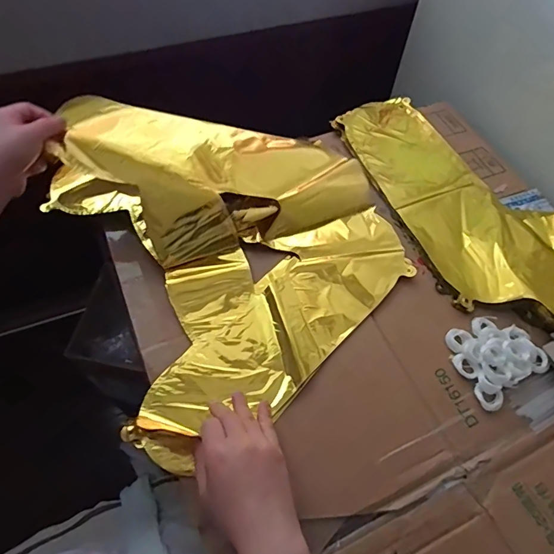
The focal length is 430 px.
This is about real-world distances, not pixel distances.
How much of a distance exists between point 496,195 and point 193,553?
0.61m

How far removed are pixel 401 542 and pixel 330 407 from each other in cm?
13.0

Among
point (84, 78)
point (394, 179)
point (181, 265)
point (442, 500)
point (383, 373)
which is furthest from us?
point (84, 78)

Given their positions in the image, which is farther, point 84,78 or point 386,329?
point 84,78

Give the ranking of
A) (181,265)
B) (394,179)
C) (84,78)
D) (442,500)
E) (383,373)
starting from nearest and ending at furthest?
(442,500)
(383,373)
(181,265)
(394,179)
(84,78)

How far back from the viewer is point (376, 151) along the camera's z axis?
2.061ft

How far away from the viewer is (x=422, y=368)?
462 mm

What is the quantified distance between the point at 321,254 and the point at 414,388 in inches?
7.43

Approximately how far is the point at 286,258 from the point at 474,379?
0.813ft

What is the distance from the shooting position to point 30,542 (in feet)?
2.13

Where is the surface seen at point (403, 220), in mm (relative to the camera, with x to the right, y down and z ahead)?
(166, -74, 561)

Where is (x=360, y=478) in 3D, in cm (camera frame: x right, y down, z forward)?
(7.9, 19.1, 40.4)

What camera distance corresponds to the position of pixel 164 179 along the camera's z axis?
0.50 meters

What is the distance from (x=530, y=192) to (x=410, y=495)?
0.46 metres

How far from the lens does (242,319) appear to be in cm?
47.9

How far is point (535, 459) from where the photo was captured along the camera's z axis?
0.42m

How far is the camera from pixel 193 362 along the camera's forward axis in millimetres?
455

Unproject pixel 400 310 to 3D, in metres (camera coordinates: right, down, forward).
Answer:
(0.143, 0.038, 0.495)

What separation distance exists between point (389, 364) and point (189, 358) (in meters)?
0.22

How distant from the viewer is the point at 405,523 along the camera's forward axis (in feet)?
1.27

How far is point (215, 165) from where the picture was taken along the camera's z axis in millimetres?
525

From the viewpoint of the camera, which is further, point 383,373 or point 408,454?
point 383,373

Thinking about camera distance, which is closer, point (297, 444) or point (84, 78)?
point (297, 444)
